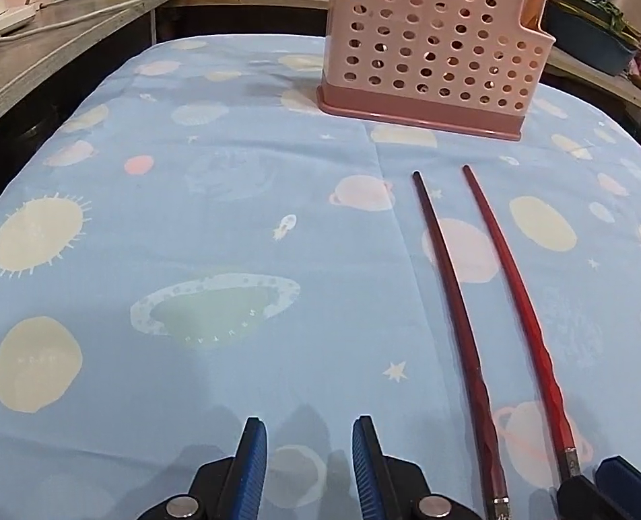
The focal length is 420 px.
Question: Please tell me the depth of point (x=330, y=309) as seen from the camera.
1: 107 millimetres 2: 180 millimetres
Answer: 2

Question: Of point (x=547, y=250) and point (x=246, y=346), which has the smaller depth?
1: point (x=246, y=346) 2: point (x=547, y=250)
Answer: 1

Question: How do point (x=208, y=400) and point (x=214, y=480) compare, which is closer to the camera?
1: point (x=208, y=400) 2: point (x=214, y=480)
Answer: 2

Question: Is point (x=443, y=66) less than 400 millimetres out from the lens?
1: Yes 2: No
Answer: 1

Question: I want to know how far point (x=220, y=364) is from the camera.
1: 100 millimetres 2: 155 millimetres 3: 242 millimetres 4: 64 millimetres
Answer: 2

